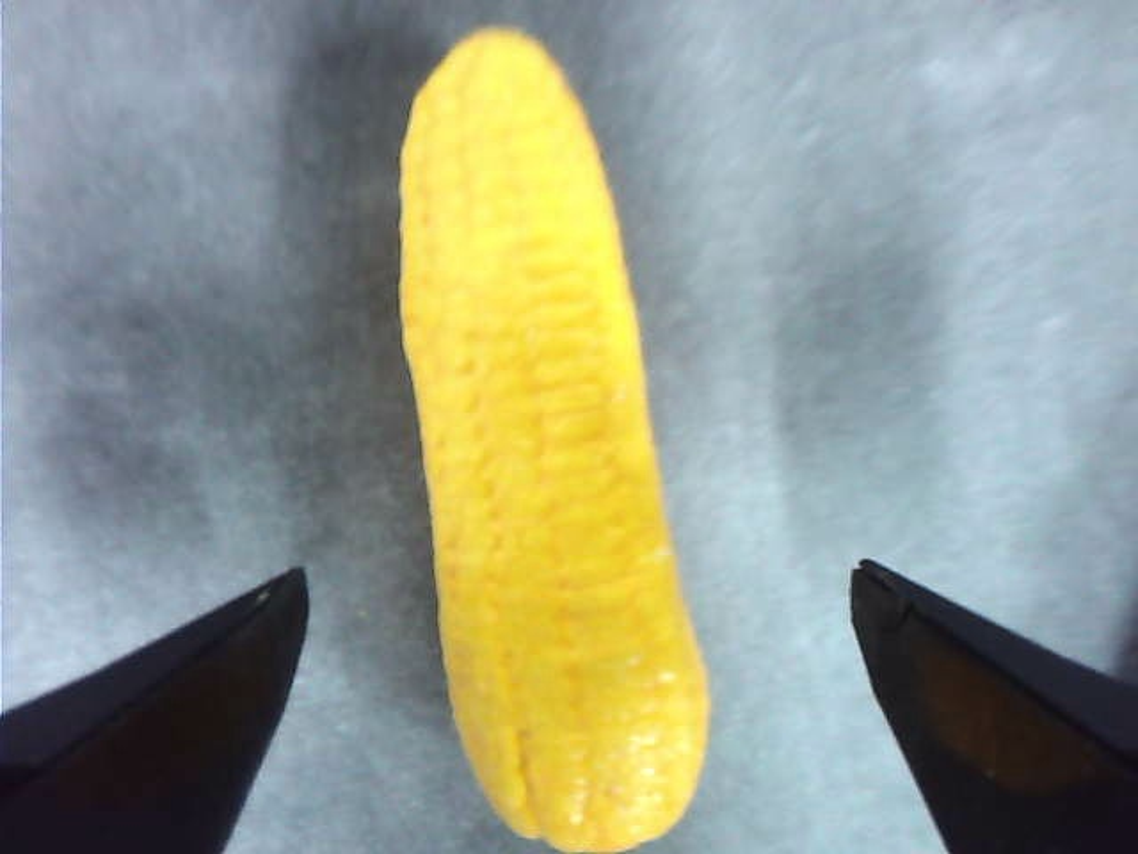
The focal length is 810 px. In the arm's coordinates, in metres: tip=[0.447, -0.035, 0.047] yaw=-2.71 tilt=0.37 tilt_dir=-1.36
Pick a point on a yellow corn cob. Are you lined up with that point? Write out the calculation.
Yellow corn cob: at (575, 668)
Spot straight below the gripper: (581, 591)
Gap right in the image ≈ -0.002 m
Gap up in the image ≈ -0.010 m
Image right, in the arm's axes = (cos(yaw), sin(yaw)) = (cos(-2.71), sin(-2.71)) = (-0.908, -0.418)
Image up, in the arm's axes = (-sin(yaw), cos(yaw)) = (0.418, -0.908)
Move = gap right · image right + gap up · image up = -0.002 · (-0.908, -0.418) + (-0.010) · (0.418, -0.908) = (-0.002, 0.010) m
Target = tip + move = (0.447, -0.035) + (-0.002, 0.010) = (0.445, -0.025) m
Distance to move = √((-0.002)² + 0.010²) = 0.010 m
Lined up (within 0.02 m)? 0.010 < 0.02, so yes
